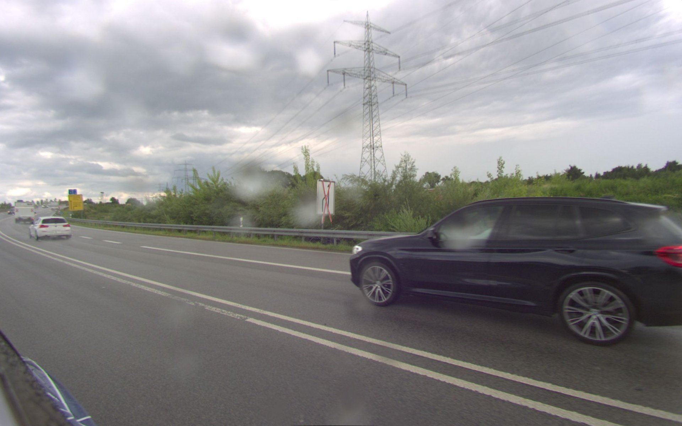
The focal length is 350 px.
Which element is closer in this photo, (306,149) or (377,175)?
(377,175)

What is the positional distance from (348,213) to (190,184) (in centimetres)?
1856

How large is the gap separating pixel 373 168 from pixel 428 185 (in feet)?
13.3

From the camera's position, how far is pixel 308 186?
72.9ft

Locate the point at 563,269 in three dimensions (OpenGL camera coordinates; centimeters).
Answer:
(260, -64, -405)

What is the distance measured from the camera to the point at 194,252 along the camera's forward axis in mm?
14576

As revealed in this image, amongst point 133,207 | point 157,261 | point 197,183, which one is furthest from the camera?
point 133,207

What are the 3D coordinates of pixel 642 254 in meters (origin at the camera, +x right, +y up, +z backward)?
(3.15, -0.42, -3.65)

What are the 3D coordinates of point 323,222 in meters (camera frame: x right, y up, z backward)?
(-0.63, -0.54, -17.84)

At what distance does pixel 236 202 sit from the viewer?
29341 mm

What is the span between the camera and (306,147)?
22186mm

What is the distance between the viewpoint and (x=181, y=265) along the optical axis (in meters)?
11.0

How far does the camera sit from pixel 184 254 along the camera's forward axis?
1410cm

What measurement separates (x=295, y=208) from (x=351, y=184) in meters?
4.17

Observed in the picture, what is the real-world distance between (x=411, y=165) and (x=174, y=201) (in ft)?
88.2

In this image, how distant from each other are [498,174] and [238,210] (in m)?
18.0

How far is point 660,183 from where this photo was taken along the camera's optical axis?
30.6 metres

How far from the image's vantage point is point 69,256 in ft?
43.7

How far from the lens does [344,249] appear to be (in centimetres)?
1482

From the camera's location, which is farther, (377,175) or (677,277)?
(377,175)

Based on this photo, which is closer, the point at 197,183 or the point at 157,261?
the point at 157,261

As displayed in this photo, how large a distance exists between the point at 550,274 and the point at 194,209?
29.0 m

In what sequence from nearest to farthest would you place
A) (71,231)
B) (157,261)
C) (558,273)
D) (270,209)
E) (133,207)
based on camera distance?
(558,273), (157,261), (71,231), (270,209), (133,207)
